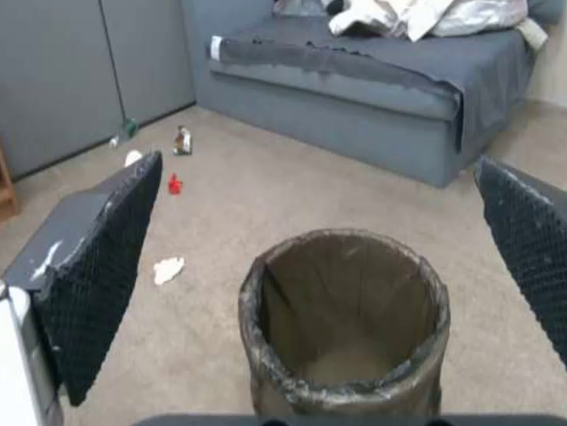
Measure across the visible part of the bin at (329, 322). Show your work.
Physical size ≈ 23.8 cm
Edges: (240, 323), (449, 321)
Size in pixels = √((449 - 240)² + (323 - 321)²) = 209 px
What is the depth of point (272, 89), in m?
1.543
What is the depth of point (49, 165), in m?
1.661
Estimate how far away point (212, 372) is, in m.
0.746
